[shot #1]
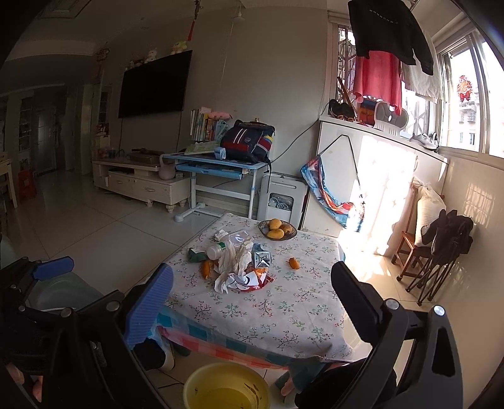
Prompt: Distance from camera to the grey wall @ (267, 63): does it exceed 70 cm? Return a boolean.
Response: True

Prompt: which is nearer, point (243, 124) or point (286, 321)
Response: Point (286, 321).

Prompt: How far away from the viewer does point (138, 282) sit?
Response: About 90.3 cm.

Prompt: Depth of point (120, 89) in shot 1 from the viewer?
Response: About 178.0 cm.

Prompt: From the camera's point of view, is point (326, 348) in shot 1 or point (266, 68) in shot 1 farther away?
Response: Point (266, 68) in shot 1.

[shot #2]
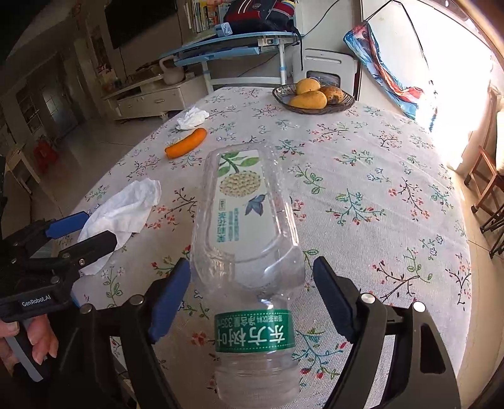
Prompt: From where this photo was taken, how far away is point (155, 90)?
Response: About 121.6 cm.

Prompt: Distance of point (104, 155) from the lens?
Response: About 130.3 cm.

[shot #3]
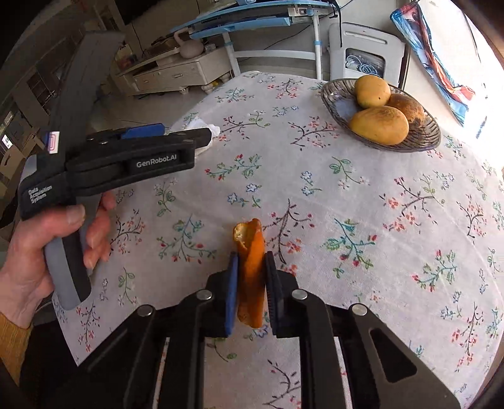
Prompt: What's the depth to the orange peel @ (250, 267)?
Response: About 10.4 cm.

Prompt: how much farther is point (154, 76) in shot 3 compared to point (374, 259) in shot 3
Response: About 110.9 cm.

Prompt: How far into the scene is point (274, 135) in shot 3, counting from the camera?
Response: About 18.3 cm.

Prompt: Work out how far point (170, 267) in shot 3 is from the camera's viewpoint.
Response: About 13.6 cm.

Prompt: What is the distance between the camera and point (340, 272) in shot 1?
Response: About 9.4 cm.

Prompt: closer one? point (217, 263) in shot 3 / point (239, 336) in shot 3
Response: Point (239, 336) in shot 3.

